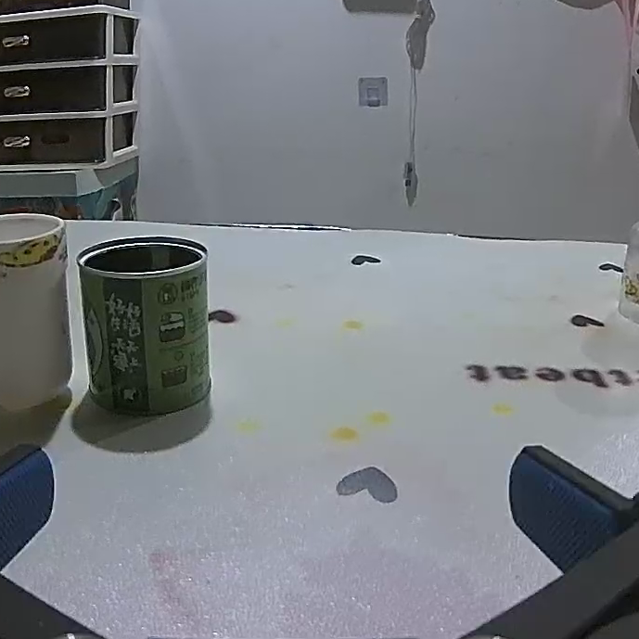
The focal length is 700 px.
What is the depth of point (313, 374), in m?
0.424
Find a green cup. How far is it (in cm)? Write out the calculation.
Pixel: (141, 285)
Edge pixels: (85, 332), (207, 320)
Size in pixels = √((207 − 85)² + (332 − 320)²) = 123 px
True size ≈ 6.7 cm
Depth = focal length × true size ÷ size in pixels = 700 × 6.7 ÷ 123 = 38.1 cm
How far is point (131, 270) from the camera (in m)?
0.406
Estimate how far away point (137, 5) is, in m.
1.272
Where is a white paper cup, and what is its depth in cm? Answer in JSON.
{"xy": [6, 260], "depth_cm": 33.2}
